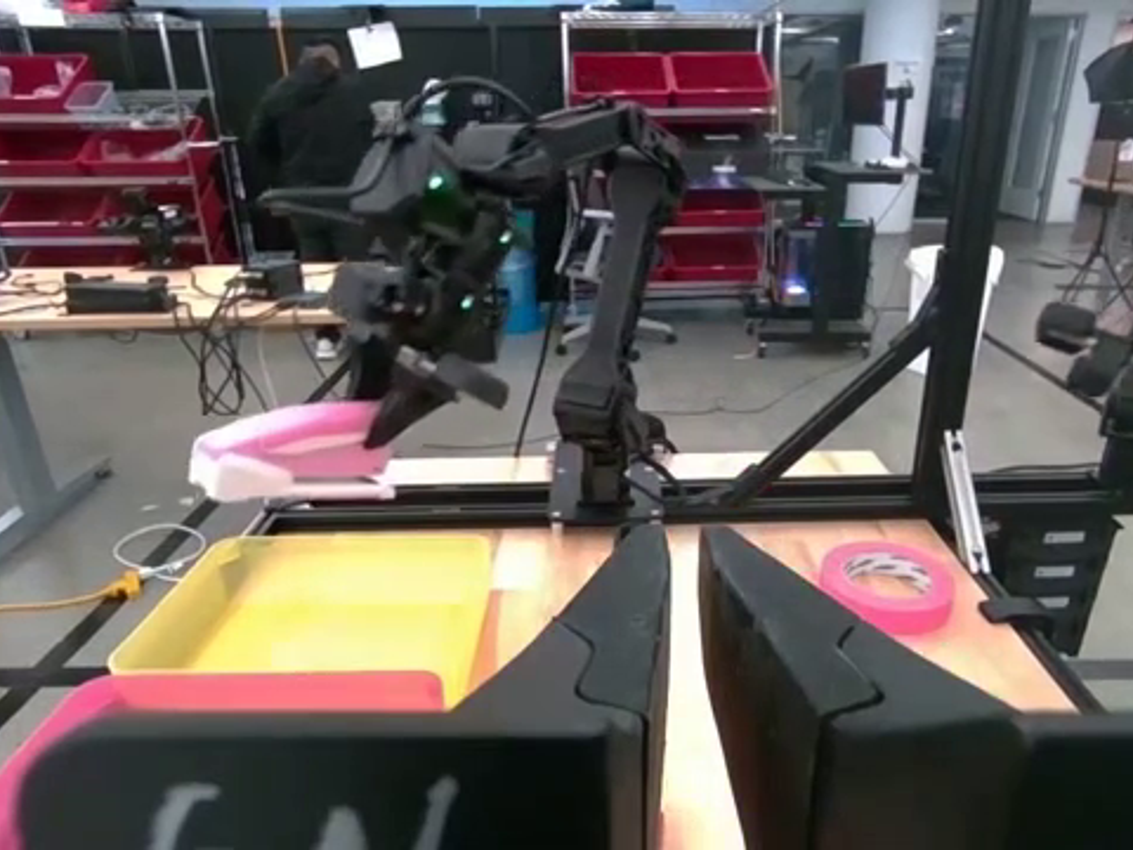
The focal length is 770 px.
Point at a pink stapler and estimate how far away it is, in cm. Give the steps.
Location: (289, 452)
Edges: (290, 407), (291, 497)
Span in the image = √((291 − 290)² + (497 − 407)²) = 90 px
Actual span ≈ 6.4 cm
Distance from the camera = focal length × actual span ÷ span in the image = 770 × 6.4 ÷ 90 = 54.8 cm
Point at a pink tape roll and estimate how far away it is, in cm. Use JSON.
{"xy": [902, 615], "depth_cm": 66.3}
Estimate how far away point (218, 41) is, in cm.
388.6
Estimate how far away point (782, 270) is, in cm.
392.7
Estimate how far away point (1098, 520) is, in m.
0.85
